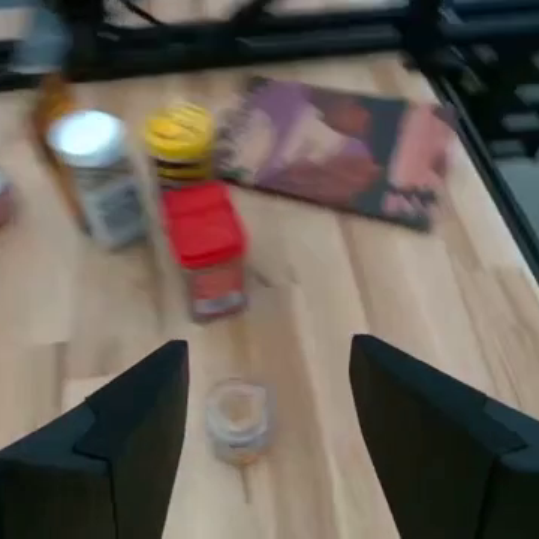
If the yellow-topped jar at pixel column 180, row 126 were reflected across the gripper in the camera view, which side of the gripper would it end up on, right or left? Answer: right
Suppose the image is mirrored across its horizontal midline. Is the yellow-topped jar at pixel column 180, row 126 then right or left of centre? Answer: left
